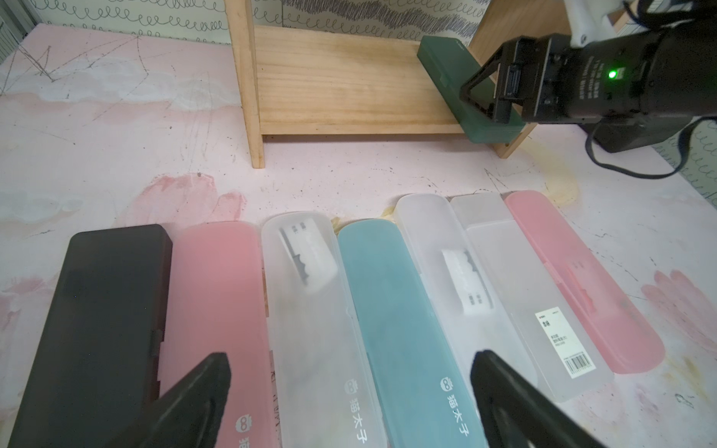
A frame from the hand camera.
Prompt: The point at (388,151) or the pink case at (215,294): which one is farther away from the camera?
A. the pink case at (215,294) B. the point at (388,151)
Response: B. the point at (388,151)

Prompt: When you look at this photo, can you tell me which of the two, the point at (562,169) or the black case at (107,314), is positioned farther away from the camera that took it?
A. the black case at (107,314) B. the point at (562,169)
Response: B. the point at (562,169)

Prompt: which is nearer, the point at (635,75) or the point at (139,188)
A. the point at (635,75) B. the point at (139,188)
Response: A. the point at (635,75)

